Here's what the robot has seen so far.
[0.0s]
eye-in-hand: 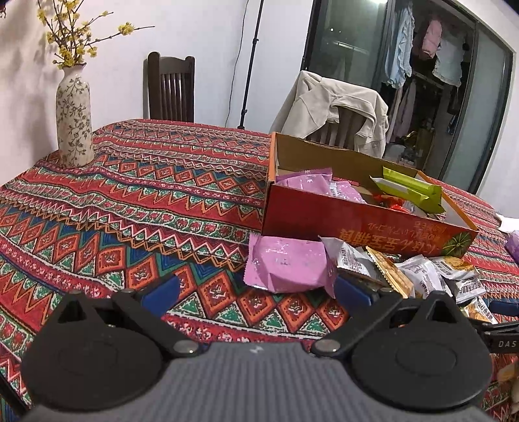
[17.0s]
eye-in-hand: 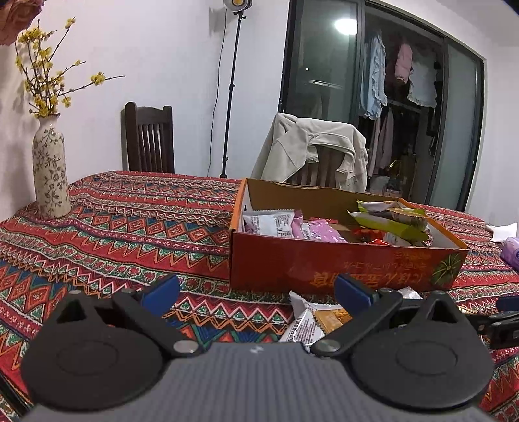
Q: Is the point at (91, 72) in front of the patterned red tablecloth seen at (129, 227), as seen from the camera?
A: No.
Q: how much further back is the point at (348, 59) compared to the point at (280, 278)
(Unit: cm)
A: ~146.8 cm.
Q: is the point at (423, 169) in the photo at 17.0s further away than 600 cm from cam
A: No.
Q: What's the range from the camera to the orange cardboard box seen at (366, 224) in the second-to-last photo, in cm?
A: ~25.4 cm.
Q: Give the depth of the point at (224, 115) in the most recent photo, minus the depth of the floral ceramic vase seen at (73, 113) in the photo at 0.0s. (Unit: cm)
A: 140.5 cm.
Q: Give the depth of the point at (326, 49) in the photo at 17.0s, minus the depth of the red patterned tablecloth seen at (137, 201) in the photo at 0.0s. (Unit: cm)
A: 140.3 cm.
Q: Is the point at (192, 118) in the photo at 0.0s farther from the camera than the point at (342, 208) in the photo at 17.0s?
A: Yes.
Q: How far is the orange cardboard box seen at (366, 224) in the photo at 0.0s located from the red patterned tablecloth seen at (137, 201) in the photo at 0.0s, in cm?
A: ~29.2 cm.
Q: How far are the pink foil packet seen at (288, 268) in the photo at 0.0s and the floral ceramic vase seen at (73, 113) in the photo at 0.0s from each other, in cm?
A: ~42.2 cm.
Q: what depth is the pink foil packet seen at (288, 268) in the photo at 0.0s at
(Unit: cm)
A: ~21.5 cm.
